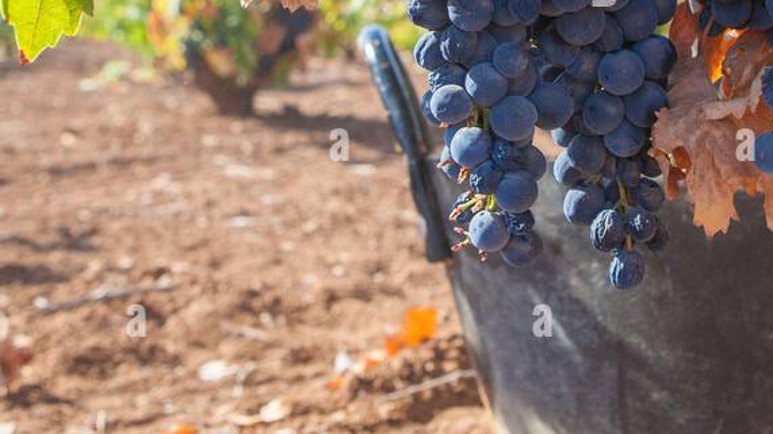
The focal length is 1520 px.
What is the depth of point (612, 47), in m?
0.489
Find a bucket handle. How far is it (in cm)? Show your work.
Position in the image: (408, 137)
Edge pixels: (374, 26), (446, 260)
Apparent span = √((446 − 374)² + (260 − 26)²) = 245 px
True span ≈ 11.9 cm
Distance = focal length × true span / apparent span = 1520 × 11.9 / 245 = 73.8 cm
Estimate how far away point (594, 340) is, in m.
0.714
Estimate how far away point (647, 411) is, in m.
0.706
